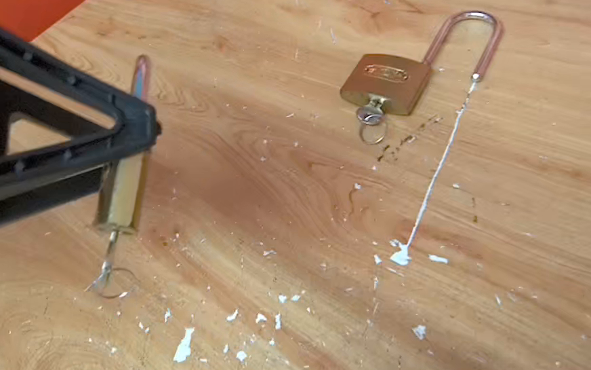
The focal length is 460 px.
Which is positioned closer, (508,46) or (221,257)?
(221,257)

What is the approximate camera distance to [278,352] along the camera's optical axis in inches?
10.40

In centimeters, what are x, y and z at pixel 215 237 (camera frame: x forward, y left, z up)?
(32.2, 5.8, -3.3)

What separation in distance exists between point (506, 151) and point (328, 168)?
0.119 meters

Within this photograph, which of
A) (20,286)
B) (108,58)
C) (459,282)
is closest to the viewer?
(459,282)

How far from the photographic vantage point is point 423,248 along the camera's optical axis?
285mm

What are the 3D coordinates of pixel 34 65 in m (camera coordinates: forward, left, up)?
(0.149, 0.090, 0.039)

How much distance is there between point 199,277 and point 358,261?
105mm

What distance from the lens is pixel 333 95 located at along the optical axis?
1.266ft

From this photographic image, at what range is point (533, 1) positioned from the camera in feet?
1.313

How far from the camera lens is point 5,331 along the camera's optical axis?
31.0cm

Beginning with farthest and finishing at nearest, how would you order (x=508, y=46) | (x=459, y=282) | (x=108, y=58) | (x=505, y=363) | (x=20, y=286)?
(x=108, y=58), (x=508, y=46), (x=20, y=286), (x=459, y=282), (x=505, y=363)

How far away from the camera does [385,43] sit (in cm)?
41.2

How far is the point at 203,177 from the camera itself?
0.360m

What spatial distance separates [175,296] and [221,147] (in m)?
0.126

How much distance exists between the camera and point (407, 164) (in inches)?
12.78

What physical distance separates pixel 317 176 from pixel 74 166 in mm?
204

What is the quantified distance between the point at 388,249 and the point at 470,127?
0.110m

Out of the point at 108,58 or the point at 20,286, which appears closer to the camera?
the point at 20,286

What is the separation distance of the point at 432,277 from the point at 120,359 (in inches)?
7.61

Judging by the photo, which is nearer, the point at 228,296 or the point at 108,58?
the point at 228,296

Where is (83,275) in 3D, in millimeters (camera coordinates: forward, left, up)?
(326, 156, -61)

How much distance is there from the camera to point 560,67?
34.8 centimetres
